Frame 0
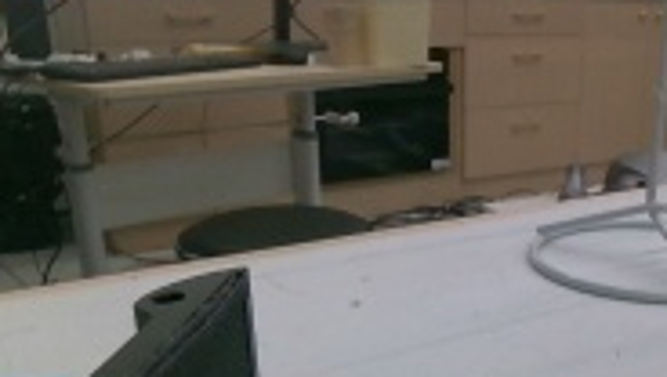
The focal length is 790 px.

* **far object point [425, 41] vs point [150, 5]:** Point [150, 5].
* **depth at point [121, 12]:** 252 centimeters.
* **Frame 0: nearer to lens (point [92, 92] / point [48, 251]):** Point [92, 92].
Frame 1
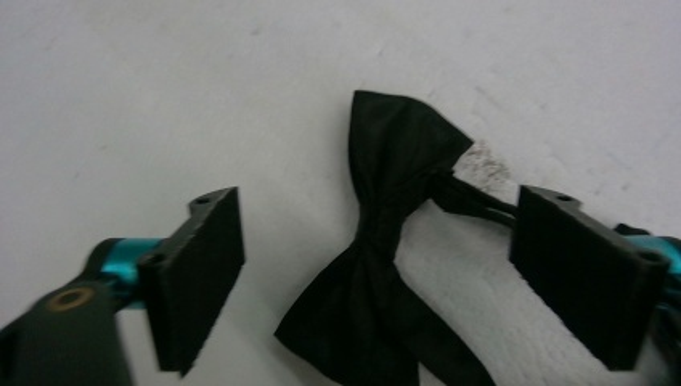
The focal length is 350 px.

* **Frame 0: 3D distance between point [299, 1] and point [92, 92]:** 80 centimeters.
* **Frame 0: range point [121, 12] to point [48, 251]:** 75 centimeters.
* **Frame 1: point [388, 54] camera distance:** 15 centimeters.
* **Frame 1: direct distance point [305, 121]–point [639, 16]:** 15 centimeters.
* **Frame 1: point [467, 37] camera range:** 15 centimeters.
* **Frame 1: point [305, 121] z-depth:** 14 centimeters.
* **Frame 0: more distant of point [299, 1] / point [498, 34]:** Point [498, 34].
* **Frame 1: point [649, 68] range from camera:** 14 centimeters.
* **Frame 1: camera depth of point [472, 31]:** 15 centimeters.
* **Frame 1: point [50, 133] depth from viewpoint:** 15 centimeters.
